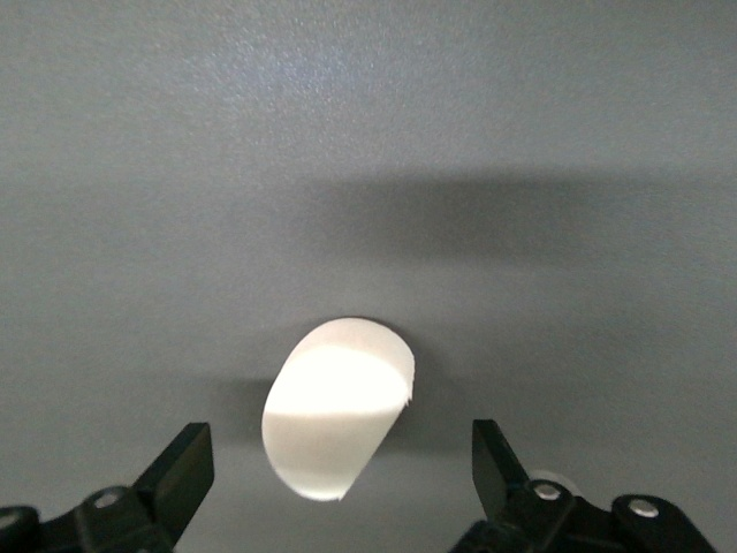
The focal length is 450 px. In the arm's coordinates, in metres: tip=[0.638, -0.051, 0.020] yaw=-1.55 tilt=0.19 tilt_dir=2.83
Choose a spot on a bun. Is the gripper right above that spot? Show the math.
Bun: at (336, 406)
Spot straight below the gripper: (344, 450)
Error right in the picture ≈ 0.000 m
Error up in the picture ≈ 0.025 m
Picture right, in the arm's axes = (cos(yaw), sin(yaw)) = (cos(-1.55), sin(-1.55)) = (0.021, -1.000)
Picture up, in the arm's axes = (-sin(yaw), cos(yaw)) = (1.000, 0.021)
Move = error right × picture right + error up × picture up = 0.000 × (0.021, -1.000) + 0.025 × (1.000, 0.021) = (0.025, 0.001) m
New position = tip + move = (0.638, -0.051) + (0.025, 0.001) = (0.663, -0.050) m
Length of the move = √(0.025² + 0.001²) = 0.025 m
Lined up (within 0.02 m)? 0.025 ≥ 0.02, so no
